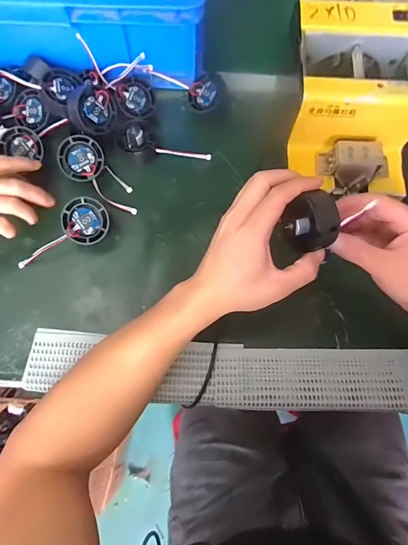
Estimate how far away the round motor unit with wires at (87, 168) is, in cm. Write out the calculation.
Edge pixels: (84, 134), (130, 214)
True size ≈ 11.1 cm
Size in pixels = √((130 - 84)² + (214 - 134)²) = 92 px
Focal length ≈ 350 px
Depth = focal length · true size / size in pixels = 350 · 11.1 / 92 = 42.2 cm
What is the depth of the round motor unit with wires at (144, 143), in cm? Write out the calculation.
Edge pixels: (128, 126), (210, 160)
True size ≈ 11.6 cm
Size in pixels = √((210 - 128)² + (160 - 126)²) = 89 px
Depth = focal length · true size / size in pixels = 350 · 11.6 / 89 = 45.6 cm
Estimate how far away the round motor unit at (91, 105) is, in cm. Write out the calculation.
Edge pixels: (88, 82), (88, 135)
True size ≈ 6.5 cm
Size in pixels = 135 - 82 = 53 px
Depth = focal length · true size / size in pixels = 350 · 6.5 / 53 = 42.9 cm
